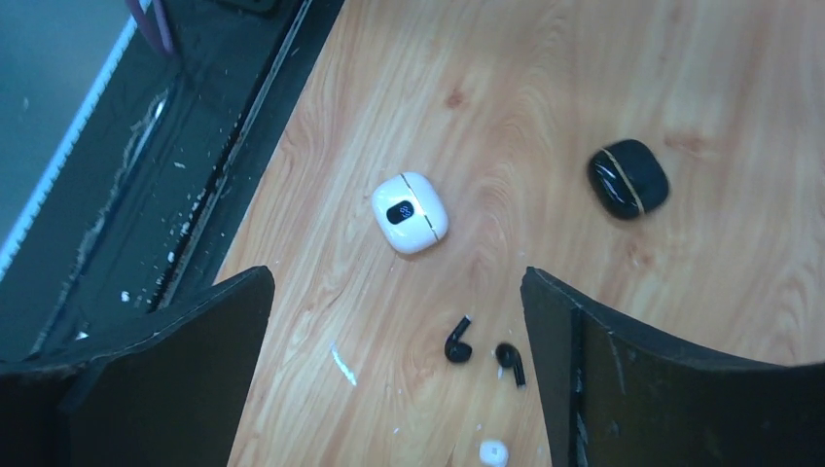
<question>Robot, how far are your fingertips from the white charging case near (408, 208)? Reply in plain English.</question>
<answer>Something like 13.4 cm.</answer>
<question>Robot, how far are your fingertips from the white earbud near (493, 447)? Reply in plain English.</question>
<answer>Something like 17.8 cm.</answer>
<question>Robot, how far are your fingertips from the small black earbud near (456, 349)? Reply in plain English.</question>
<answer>Something like 14.3 cm.</answer>
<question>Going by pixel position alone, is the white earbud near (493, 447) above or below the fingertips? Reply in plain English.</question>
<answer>The white earbud near (493, 447) appears below the fingertips in the shot.</answer>
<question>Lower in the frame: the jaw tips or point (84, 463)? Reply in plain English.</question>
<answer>Point (84, 463) is lower in the frame.</answer>
